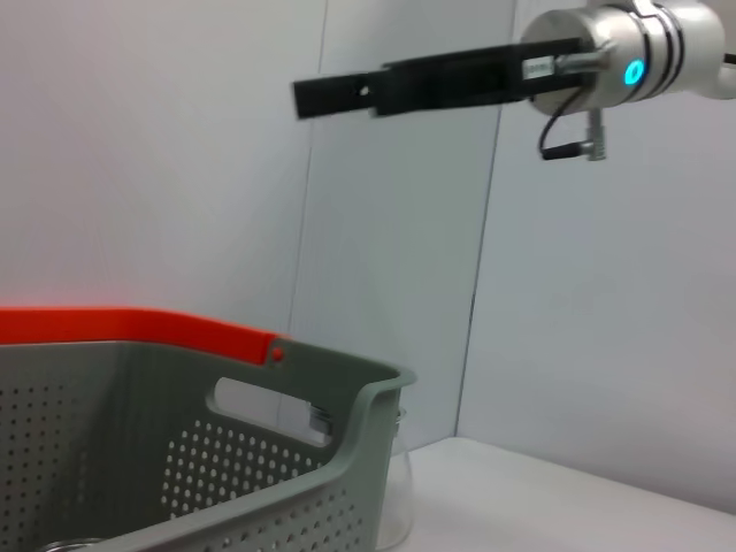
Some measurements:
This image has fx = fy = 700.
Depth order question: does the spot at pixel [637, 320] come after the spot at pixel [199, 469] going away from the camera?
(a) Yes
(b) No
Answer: (a)
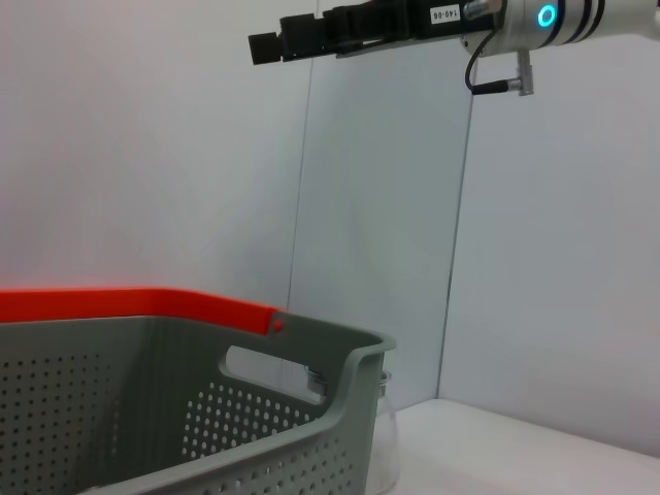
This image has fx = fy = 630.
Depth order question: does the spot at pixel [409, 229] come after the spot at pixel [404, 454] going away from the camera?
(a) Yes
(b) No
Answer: (a)
